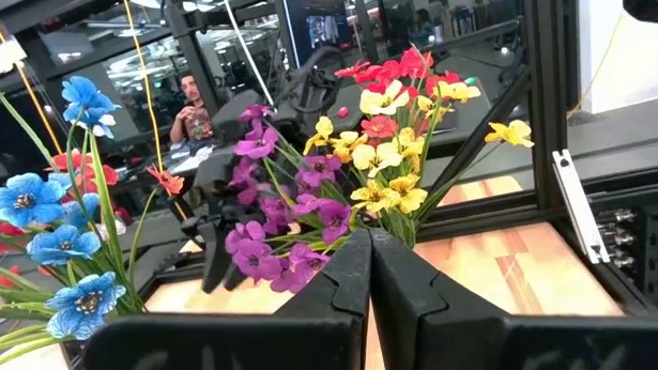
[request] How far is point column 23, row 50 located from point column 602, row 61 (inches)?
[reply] 190.0
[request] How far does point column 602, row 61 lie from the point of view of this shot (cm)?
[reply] 239.0
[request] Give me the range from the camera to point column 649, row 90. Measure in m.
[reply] 2.384
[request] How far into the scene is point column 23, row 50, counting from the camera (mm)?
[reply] 3209
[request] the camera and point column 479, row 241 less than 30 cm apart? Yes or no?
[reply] No
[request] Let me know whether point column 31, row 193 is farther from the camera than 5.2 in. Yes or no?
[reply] Yes
